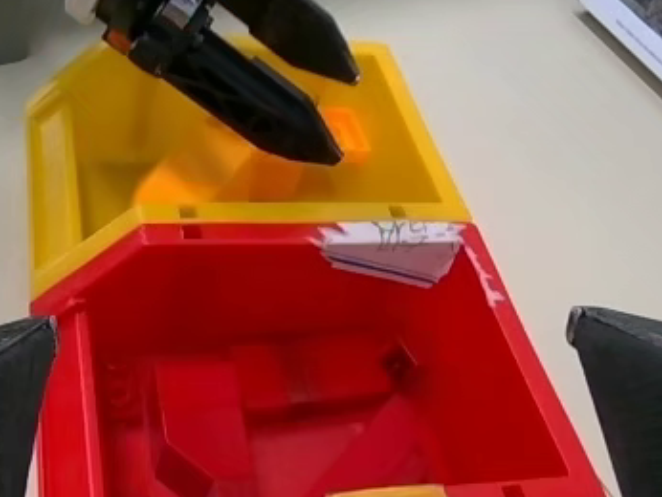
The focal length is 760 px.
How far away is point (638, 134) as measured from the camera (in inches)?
22.53

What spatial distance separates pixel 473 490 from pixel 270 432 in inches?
3.60

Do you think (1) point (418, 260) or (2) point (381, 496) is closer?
(2) point (381, 496)

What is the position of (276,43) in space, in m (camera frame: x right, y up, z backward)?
(-0.024, 0.091, -0.336)

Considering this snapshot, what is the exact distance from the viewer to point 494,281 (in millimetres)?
301

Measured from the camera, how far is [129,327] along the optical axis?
28.1cm

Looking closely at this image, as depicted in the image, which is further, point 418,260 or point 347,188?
point 347,188

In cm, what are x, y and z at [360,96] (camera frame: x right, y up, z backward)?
(1.4, 7.5, -38.2)

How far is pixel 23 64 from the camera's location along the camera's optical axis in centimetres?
40.8

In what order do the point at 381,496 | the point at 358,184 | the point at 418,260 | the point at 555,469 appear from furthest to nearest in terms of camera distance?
the point at 358,184
the point at 418,260
the point at 555,469
the point at 381,496

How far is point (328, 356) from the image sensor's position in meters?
0.320

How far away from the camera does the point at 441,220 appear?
1.024ft

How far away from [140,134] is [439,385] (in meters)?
0.184

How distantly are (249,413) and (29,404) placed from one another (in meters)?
0.207

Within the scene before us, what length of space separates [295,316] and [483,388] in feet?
0.256

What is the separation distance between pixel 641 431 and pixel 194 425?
198mm

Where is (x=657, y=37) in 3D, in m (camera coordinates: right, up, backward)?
(0.250, 0.163, -0.618)

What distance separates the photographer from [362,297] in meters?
0.316

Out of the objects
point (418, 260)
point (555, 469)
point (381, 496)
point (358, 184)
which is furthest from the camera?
point (358, 184)

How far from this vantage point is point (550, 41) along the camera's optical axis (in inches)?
24.57

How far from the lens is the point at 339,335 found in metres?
0.329

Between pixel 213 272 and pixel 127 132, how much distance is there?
12.3 centimetres
